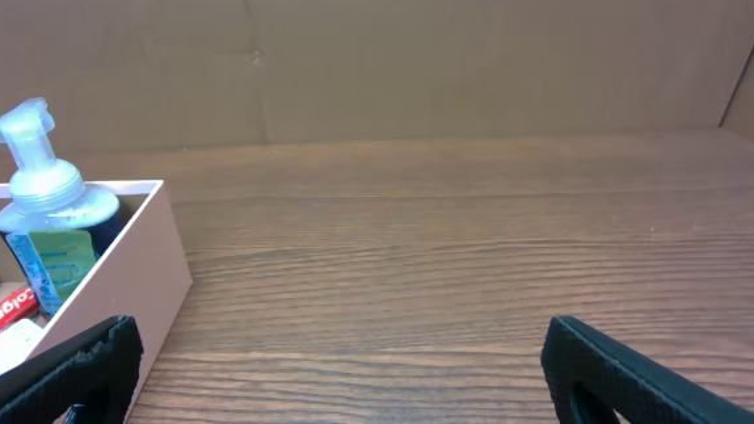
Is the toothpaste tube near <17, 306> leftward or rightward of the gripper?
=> In the photo, the toothpaste tube near <17, 306> is found to the left of the gripper.
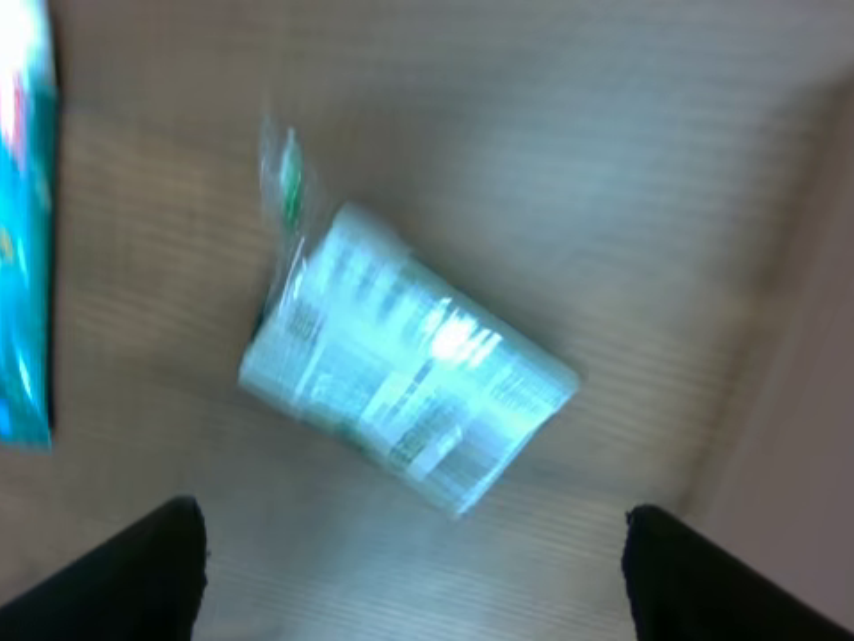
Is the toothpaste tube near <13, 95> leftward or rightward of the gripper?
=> In the photo, the toothpaste tube near <13, 95> is found to the left of the gripper.
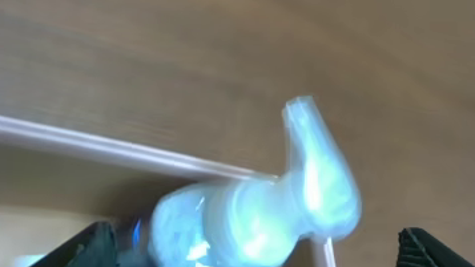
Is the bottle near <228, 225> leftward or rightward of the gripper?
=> In the photo, the bottle near <228, 225> is found to the left of the gripper.
